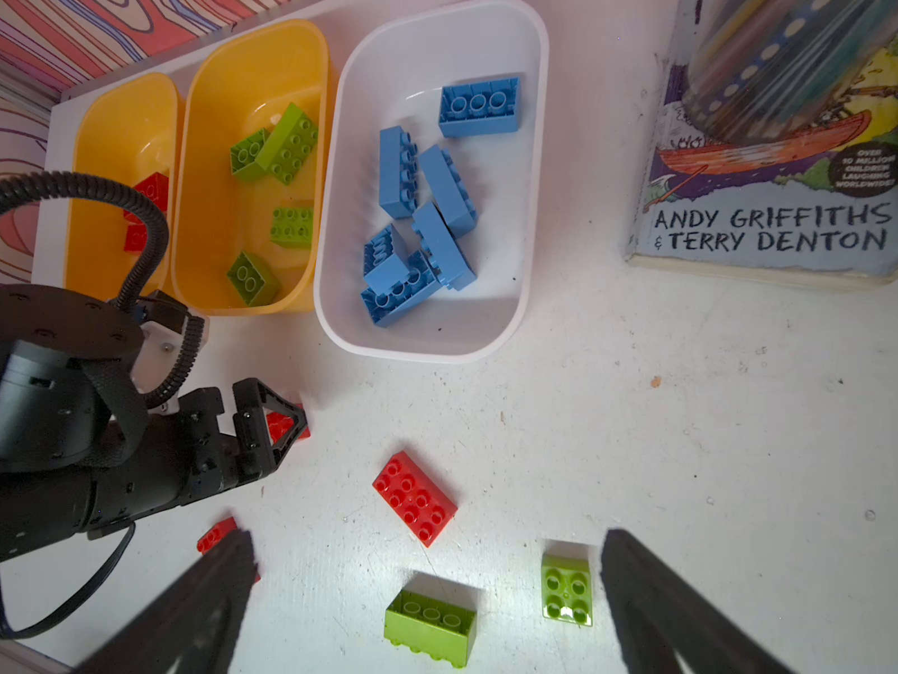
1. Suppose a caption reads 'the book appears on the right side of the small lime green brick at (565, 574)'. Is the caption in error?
No.
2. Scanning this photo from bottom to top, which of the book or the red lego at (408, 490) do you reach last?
The book.
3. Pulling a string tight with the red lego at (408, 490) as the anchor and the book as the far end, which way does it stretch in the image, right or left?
Right.
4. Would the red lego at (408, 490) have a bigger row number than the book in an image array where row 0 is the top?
Yes.
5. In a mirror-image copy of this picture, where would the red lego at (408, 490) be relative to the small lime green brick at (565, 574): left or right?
Right.
